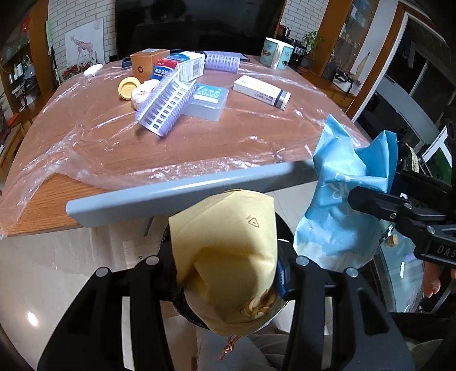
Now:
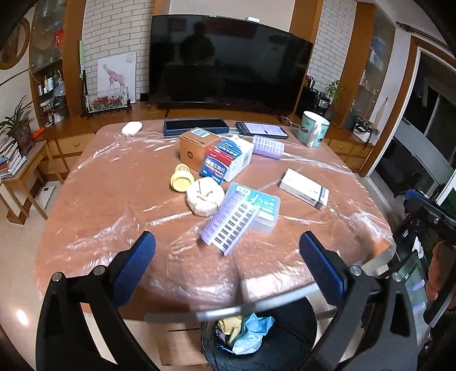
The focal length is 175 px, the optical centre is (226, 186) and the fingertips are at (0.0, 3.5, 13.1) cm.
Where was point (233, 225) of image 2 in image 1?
[164, 105]
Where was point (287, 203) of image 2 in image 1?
[241, 101]
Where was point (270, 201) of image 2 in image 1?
[216, 90]
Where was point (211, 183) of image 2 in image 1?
[154, 82]
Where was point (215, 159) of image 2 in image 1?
[162, 66]
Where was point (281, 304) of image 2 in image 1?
[228, 182]
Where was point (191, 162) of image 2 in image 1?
[142, 76]
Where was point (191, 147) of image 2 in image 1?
[140, 61]
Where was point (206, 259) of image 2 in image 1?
[143, 146]
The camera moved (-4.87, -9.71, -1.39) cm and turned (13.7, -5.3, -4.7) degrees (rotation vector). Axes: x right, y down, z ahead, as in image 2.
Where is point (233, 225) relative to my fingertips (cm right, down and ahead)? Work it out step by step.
Match in image 1: (164, 105)
Lens distortion: too large to triangulate
Estimated depth ≈ 19.3 cm
Right of the camera = (x − centre x) × depth / focal length = (233 − 226) × 19.3 / 175 = 0.8 cm
Down from the camera = (y − centre y) × depth / focal length = (225 − 186) × 19.3 / 175 = 4.3 cm
From the fingertips = (right, down, depth) − fingertips = (0.8, 4.3, 19.3) − (0.0, 3.5, 13.1) = (0.8, 0.8, 6.2) cm
Would closing now pinch that exact spot? no
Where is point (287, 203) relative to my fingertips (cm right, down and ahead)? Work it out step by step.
Match in image 1: (241, 101)
Lens distortion: too large to triangulate
Estimated depth ≈ 28.8 cm
Right of the camera ≈ 10.6 cm
Down from the camera ≈ 3.0 cm
From the fingertips = (right, down, depth) − fingertips = (10.6, 3.0, 28.8) − (0.0, 3.5, 13.1) = (10.6, -0.5, 15.7) cm
Would closing now pinch that exact spot? no
